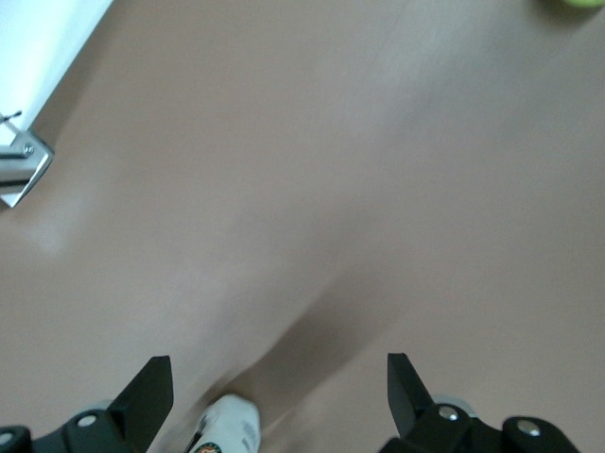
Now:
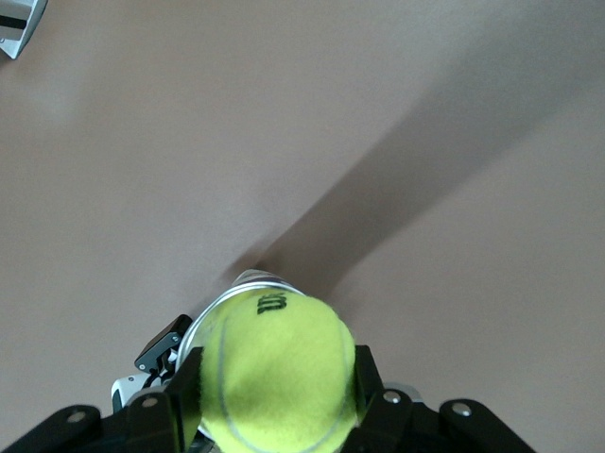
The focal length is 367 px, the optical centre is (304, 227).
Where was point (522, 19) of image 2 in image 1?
[431, 200]
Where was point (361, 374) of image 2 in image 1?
on the gripper
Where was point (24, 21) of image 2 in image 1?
[26, 180]
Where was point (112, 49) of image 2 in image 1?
[105, 202]
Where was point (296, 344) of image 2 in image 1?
out of view
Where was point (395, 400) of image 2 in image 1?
on the gripper
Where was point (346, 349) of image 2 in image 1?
moved
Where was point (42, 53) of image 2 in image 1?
[39, 202]
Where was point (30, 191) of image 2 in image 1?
[9, 316]
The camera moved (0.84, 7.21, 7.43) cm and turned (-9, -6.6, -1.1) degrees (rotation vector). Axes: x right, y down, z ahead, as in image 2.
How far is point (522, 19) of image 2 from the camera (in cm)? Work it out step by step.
In image 1: (431, 200)
Lens distortion: small
Without the rotation = (431, 200) rotated by (9, 6.6, 1.1) degrees = (486, 141)
Parallax in y = 141 - 19 = 122 px
Pixels from centre = 141 - 227 = -86 px
Depth = (focal length * move down - pixels from centre * move ahead) / parallax = (367 * 7.21 - (-86) * 7.43) / 122 = (2646.07 - (-638.98)) / 122 = 3285.05 / 122 = 26.9 cm
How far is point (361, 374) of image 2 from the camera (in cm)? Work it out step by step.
In image 1: it moves with the camera, so can't triangulate
Depth: about 13.0 cm
